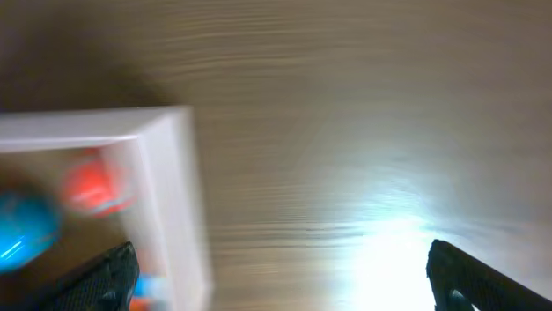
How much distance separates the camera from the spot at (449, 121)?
About 253 mm.
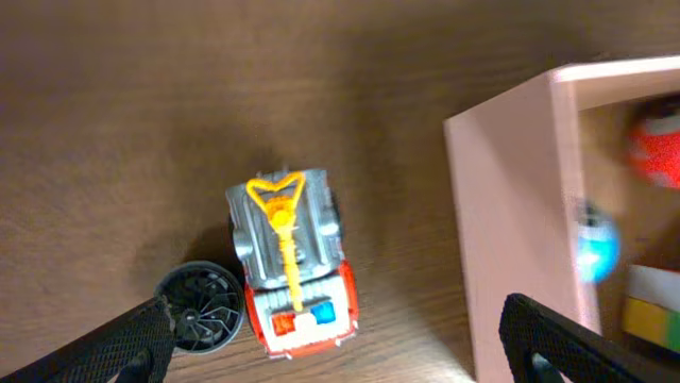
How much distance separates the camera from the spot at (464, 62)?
About 245 mm.
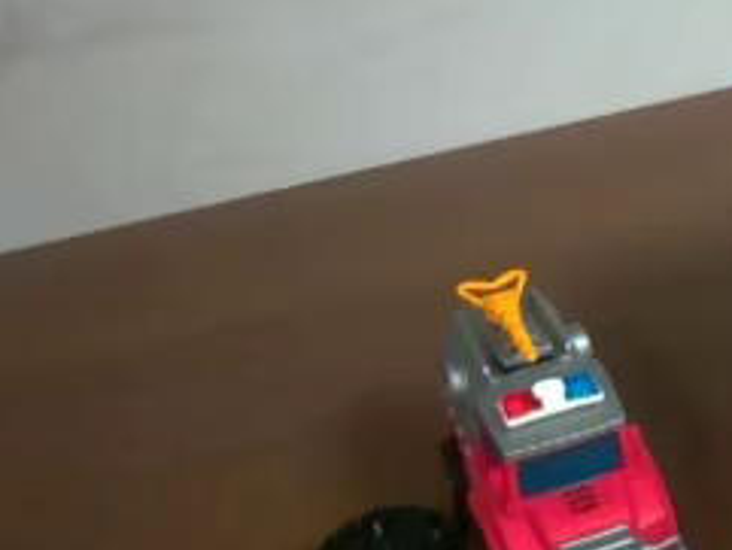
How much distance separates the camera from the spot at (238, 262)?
About 563 mm.
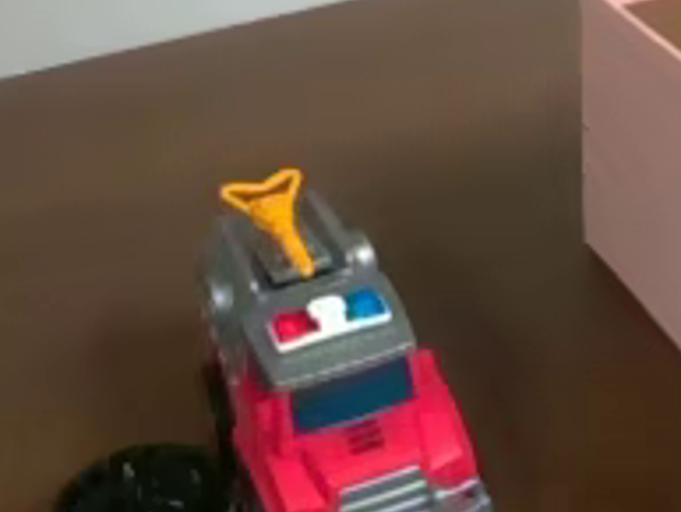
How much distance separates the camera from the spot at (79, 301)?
About 430 mm.
